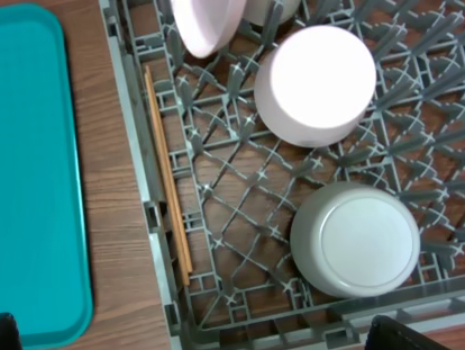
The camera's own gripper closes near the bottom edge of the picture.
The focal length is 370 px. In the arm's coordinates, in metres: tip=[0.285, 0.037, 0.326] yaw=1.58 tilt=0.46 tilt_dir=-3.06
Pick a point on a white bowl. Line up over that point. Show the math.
White bowl: pixel (320, 84)
Where the gripper would land: (203, 239)
Error right in the picture ≈ 0.109 m
Error up in the picture ≈ 0.150 m
Picture right, in the arm's axes = (cos(yaw), sin(yaw)) = (cos(1.58), sin(1.58)) = (-0.009, 1.000)
Picture up, in the arm's axes = (-sin(yaw), cos(yaw)) = (-1.000, -0.009)
Move = error right × picture right + error up × picture up = 0.109 × (-0.009, 1.000) + 0.150 × (-1.000, -0.009) = (-0.151, 0.108) m
Target = tip + move = (0.285, 0.037) + (-0.151, 0.108) = (0.134, 0.145) m
Distance to move = √((-0.151)² + 0.108²) = 0.186 m
Lined up before moving (within 0.02 m)? 0.186 ≥ 0.02, so no
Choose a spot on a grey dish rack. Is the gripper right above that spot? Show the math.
Grey dish rack: pixel (206, 339)
Where the gripper would land: (203, 239)
Error right in the picture ≈ 0.003 m
Error up in the picture ≈ -0.104 m
Picture right, in the arm's axes = (cos(yaw), sin(yaw)) = (cos(1.58), sin(1.58)) = (-0.009, 1.000)
Picture up, in the arm's axes = (-sin(yaw), cos(yaw)) = (-1.000, -0.009)
Move = error right × picture right + error up × picture up = 0.003 × (-0.009, 1.000) + (-0.104) × (-1.000, -0.009) = (0.104, 0.004) m
Target = tip + move = (0.285, 0.037) + (0.104, 0.004) = (0.389, 0.041) m
Distance to move = √(0.104² + 0.004²) = 0.104 m
Lined up (within 0.02 m)? 0.104 ≥ 0.02, so no
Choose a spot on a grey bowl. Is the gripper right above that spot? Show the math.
Grey bowl: pixel (357, 239)
Where the gripper would land: (203, 239)
Error right in the picture ≈ 0.140 m
Error up in the picture ≈ 0.008 m
Picture right, in the arm's axes = (cos(yaw), sin(yaw)) = (cos(1.58), sin(1.58)) = (-0.009, 1.000)
Picture up, in the arm's axes = (-sin(yaw), cos(yaw)) = (-1.000, -0.009)
Move = error right × picture right + error up × picture up = 0.140 × (-0.009, 1.000) + 0.008 × (-1.000, -0.009) = (-0.009, 0.140) m
Target = tip + move = (0.285, 0.037) + (-0.009, 0.140) = (0.276, 0.177) m
Distance to move = √((-0.009)² + 0.140²) = 0.140 m
Lined up (within 0.02 m)? 0.140 ≥ 0.02, so no
